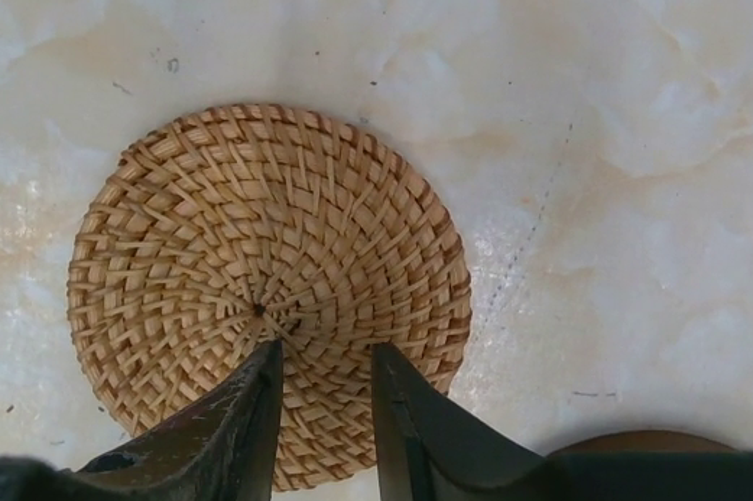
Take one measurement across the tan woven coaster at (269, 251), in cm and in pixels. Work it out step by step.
Actual span: about 10.6 cm
Opposite edges: (84, 220), (462, 363)
Span in pixels = sqrt((462 - 84)^2 + (363 - 220)^2) = 404 px
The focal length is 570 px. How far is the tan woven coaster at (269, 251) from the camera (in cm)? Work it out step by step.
Distance = focal length * actual span / span in pixels = 570 * 10.6 / 404 = 15.0 cm
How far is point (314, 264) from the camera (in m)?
0.145
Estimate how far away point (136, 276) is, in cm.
14.6
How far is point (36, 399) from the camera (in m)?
0.161
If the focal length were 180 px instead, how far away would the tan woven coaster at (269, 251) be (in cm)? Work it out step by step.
Distance = focal length * actual span / span in pixels = 180 * 10.6 / 404 = 4.7 cm
